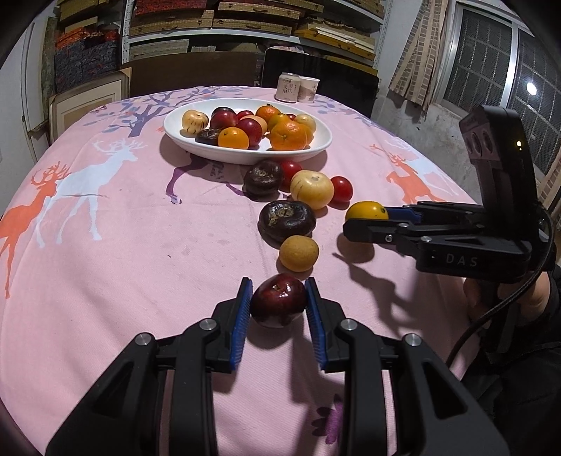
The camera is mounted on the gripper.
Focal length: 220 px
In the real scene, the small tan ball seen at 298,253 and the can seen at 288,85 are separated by 56.8 centimeters, point to point.
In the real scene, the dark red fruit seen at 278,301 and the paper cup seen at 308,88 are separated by 65.4 centimeters, point to point.
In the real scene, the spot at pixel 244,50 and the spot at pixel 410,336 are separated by 164.9 centimeters, point to point.
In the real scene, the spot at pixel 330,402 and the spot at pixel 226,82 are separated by 153.1 centimeters, point to point.
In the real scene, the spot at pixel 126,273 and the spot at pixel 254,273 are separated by 9.7 centimeters, point to point.
